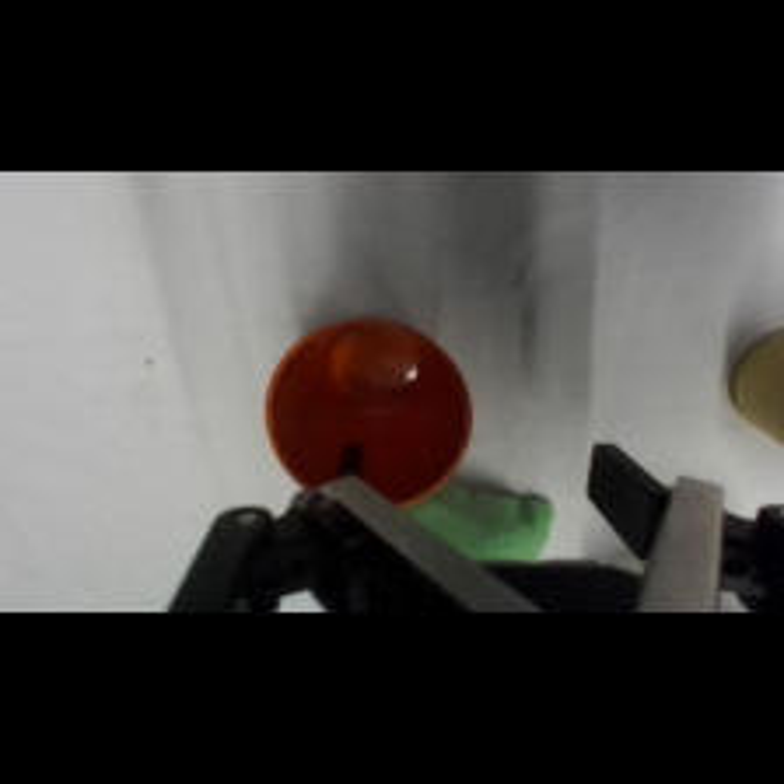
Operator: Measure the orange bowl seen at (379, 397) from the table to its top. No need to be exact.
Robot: 75 mm.
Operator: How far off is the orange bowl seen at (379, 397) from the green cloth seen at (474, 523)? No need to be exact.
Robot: 85 mm.
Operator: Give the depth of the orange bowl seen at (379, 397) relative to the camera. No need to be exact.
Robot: 238 mm.
